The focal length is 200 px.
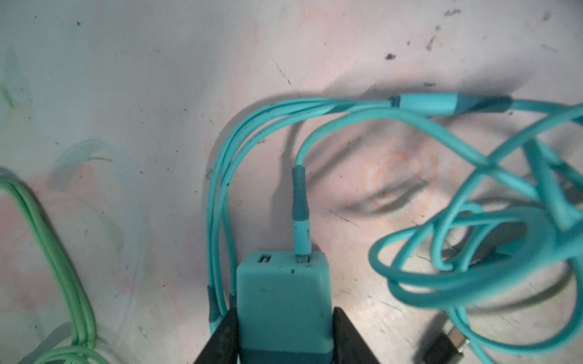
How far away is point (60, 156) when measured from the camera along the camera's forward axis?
0.13m

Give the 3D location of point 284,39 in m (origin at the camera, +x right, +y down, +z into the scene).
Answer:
(0.001, -0.070, 0.096)

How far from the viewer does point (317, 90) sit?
96mm

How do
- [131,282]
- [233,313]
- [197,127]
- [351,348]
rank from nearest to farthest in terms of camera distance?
[351,348]
[233,313]
[197,127]
[131,282]

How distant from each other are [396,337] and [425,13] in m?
0.14

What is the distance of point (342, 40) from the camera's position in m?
0.09

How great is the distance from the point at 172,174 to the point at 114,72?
6.2cm

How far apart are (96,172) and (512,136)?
0.21 meters

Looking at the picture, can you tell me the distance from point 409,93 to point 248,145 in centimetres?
7.7

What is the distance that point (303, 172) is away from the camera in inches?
3.59

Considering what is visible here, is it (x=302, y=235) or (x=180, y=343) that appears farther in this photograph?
(x=180, y=343)

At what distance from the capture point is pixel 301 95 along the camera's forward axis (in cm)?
9.8

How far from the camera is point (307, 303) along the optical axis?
0.252 feet

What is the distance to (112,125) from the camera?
0.391 feet

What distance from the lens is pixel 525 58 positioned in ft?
0.27

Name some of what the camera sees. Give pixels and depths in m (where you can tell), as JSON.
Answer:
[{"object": "plug", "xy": [282, 293], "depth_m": 0.078}, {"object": "teal cable", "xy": [460, 198]}]

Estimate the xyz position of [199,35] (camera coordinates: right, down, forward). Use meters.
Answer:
(-0.043, -0.078, 0.103)

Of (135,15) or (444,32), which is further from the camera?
(135,15)
